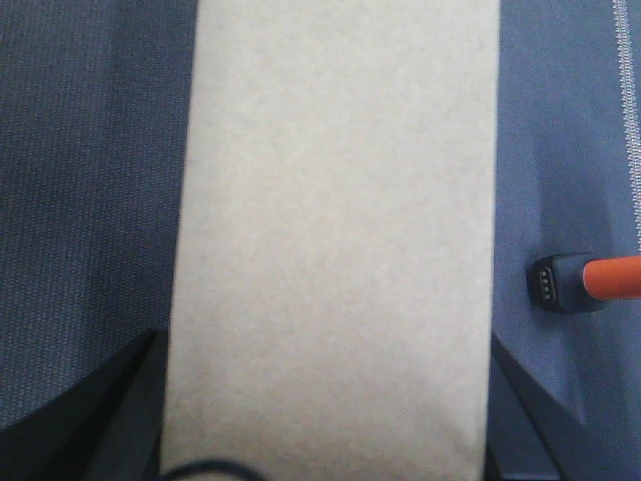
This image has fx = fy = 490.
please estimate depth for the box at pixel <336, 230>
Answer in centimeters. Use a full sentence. Relative to the camera, the box at pixel <336, 230> sits at a depth of 7.4 cm.
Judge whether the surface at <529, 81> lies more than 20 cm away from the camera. Yes.
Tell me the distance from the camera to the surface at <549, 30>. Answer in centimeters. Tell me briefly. The depth of the surface at <549, 30> is 39.8 cm.
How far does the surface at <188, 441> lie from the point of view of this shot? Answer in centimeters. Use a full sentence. The photo places the surface at <188, 441> at a depth of 7.1 cm.
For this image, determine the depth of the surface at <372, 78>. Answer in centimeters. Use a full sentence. The surface at <372, 78> lies at roughly 7.6 cm from the camera.
